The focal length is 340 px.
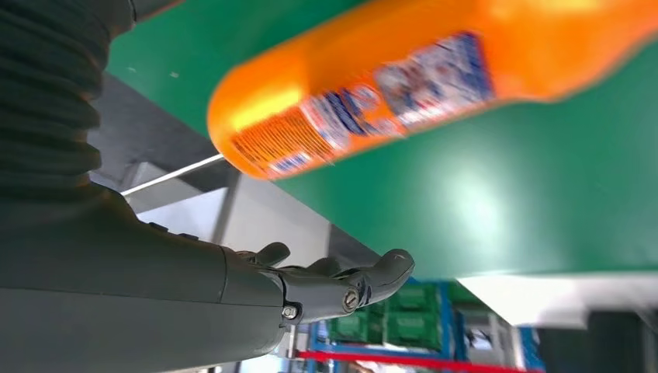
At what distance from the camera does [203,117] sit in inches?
12.68

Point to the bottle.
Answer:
[403, 85]

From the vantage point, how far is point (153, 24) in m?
0.239
